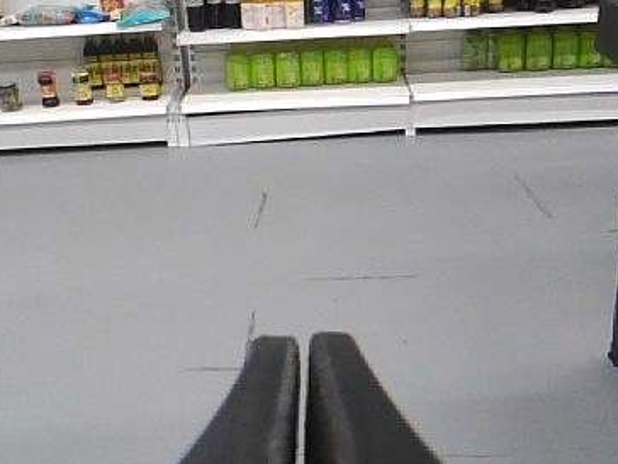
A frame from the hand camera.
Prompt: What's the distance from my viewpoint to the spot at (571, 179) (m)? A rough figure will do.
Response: 2.7m

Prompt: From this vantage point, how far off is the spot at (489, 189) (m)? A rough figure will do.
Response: 2.7m

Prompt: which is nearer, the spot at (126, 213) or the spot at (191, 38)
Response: the spot at (126, 213)

